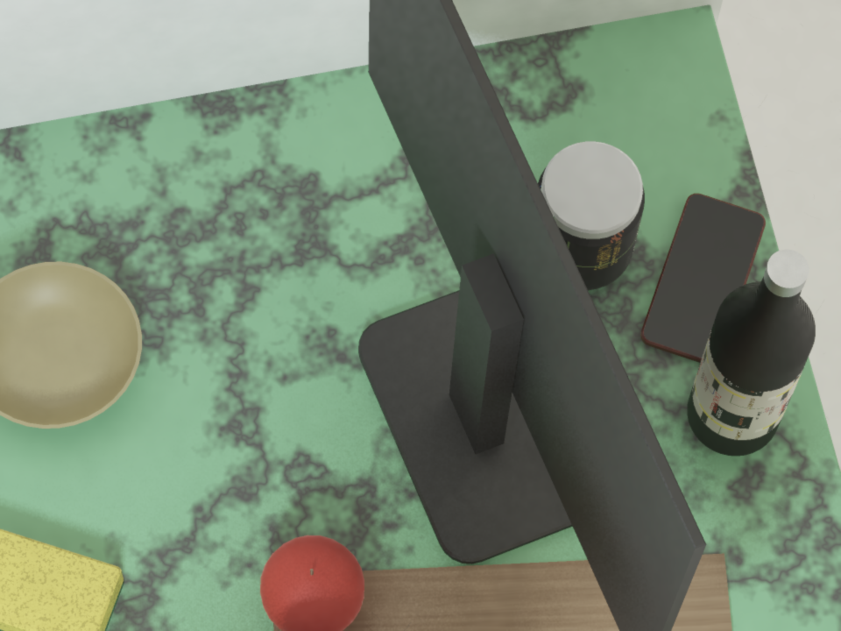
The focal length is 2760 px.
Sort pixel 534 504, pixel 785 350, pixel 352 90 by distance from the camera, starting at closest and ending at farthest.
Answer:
pixel 785 350 < pixel 534 504 < pixel 352 90

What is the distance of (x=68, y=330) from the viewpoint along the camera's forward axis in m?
2.254

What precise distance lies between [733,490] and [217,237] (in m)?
0.474

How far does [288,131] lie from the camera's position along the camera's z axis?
233.0 centimetres

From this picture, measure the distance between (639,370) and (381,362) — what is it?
21.1 cm

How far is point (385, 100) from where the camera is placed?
2.190 meters

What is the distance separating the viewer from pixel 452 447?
87.34 inches

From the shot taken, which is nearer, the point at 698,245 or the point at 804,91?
the point at 698,245

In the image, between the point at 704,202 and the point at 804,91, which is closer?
the point at 704,202

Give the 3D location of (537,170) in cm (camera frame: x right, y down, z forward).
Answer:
(9.9, -12.2, 232.3)

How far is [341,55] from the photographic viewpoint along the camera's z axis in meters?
2.330

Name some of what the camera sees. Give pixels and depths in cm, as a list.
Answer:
- bowl (64,344): 225.0 cm
- monitor (512,348): 201.7 cm

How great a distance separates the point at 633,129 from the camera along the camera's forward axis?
233.9 centimetres

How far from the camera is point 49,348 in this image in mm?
2248

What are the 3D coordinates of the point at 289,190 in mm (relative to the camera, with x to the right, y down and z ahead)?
(-110, -105, 2310)

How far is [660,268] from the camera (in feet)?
7.520

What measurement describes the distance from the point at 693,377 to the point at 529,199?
47.8 cm

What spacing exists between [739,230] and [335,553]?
1.487 ft
